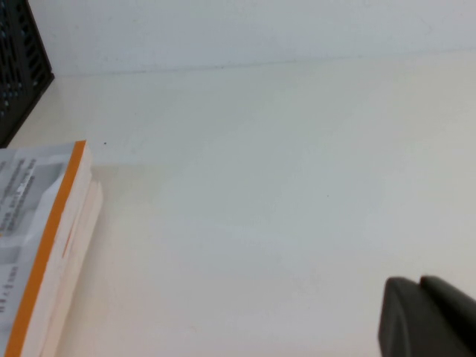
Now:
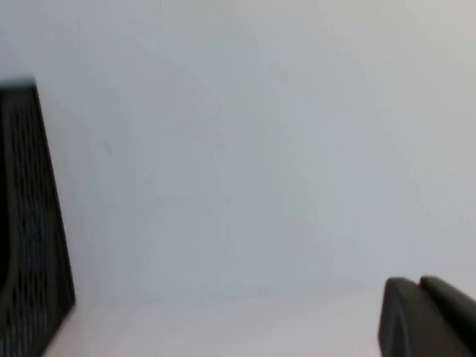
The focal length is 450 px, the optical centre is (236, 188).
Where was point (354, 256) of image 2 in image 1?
[360, 43]
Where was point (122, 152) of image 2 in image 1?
out of view
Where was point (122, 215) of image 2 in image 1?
out of view
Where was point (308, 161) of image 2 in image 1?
out of view
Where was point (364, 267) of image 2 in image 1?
[370, 55]
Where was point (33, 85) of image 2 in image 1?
out of view
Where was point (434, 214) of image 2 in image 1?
out of view
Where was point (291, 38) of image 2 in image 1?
out of view
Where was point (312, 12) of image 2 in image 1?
out of view
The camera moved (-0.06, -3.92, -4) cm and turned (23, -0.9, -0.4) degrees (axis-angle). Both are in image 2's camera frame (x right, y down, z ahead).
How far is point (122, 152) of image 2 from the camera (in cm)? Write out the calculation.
Same point in image 1: out of view, so can't triangulate
Depth by eye ≈ 58.5 cm
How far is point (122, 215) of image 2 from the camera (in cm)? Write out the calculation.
Same point in image 1: out of view, so can't triangulate
Depth by eye ≈ 61.1 cm
